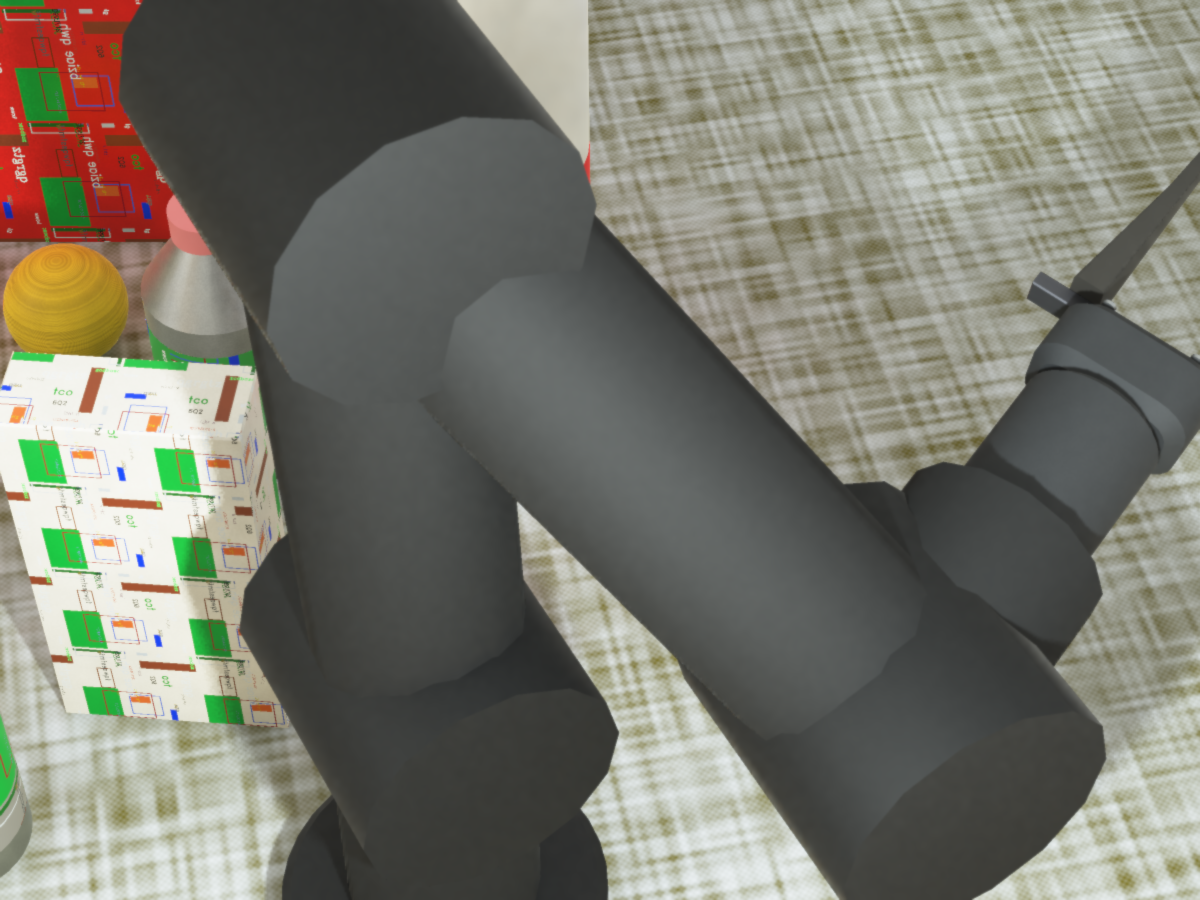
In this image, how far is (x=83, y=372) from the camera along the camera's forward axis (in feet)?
3.10

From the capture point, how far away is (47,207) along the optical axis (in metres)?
1.23

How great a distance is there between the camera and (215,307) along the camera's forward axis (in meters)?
1.06

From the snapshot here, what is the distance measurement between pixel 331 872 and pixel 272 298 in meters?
0.39

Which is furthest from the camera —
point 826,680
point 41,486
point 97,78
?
point 97,78

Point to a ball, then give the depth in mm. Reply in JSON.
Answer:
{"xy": [65, 302], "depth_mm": 1151}

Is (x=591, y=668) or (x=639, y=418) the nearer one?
(x=639, y=418)

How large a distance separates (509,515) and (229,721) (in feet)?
1.01

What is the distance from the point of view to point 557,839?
0.98 m

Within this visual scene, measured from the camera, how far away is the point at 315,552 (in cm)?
77.6

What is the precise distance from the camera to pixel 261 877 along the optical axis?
100.6 centimetres

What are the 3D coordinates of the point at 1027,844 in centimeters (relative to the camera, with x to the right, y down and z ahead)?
(13.3, 12.3, 79.4)

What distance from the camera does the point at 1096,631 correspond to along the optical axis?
3.561ft

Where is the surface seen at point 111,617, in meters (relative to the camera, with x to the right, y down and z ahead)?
(-0.192, 0.066, 1.007)

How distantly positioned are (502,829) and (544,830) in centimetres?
2.0

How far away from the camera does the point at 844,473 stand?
3.758ft

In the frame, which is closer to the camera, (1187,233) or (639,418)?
(639,418)

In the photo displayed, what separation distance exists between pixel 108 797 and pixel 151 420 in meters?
0.19
